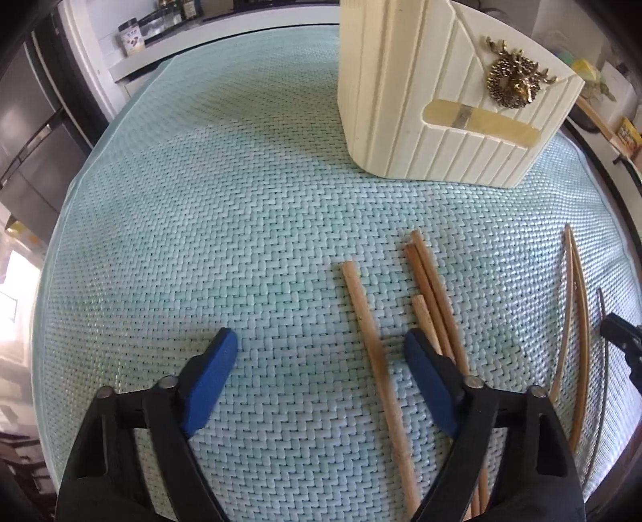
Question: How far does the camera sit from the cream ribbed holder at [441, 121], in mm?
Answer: 111 millimetres

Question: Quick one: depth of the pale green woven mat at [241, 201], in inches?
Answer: 6.1 inches

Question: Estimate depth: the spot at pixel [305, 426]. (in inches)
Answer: 4.0 inches

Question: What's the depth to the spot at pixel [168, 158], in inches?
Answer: 7.0 inches

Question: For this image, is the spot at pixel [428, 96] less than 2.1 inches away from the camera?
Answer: no

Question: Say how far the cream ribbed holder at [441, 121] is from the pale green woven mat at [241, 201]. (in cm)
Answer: 13.5 centimetres

